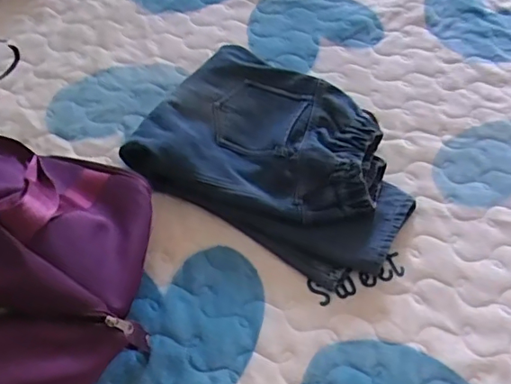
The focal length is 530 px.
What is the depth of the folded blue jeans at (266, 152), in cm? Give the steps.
Opposite edges: (158, 104), (392, 242)
Real size ≈ 39.3 cm
Apparent size = √((392 - 158)² + (242 - 104)²) = 272 px
Distance from the camera = focal length · real size / apparent size = 530 · 39.3 / 272 = 76.6 cm
